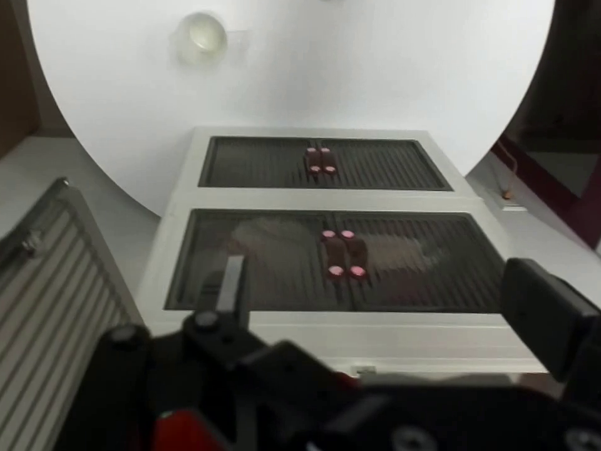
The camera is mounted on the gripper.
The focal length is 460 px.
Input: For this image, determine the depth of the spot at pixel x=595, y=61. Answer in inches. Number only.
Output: 62
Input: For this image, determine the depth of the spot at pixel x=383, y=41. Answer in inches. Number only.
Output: 32
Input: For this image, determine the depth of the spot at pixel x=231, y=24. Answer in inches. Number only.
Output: 31
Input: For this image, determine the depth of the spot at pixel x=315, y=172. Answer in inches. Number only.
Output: 29
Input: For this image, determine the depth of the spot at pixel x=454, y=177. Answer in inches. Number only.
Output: 28
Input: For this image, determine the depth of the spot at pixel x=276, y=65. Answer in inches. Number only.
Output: 33
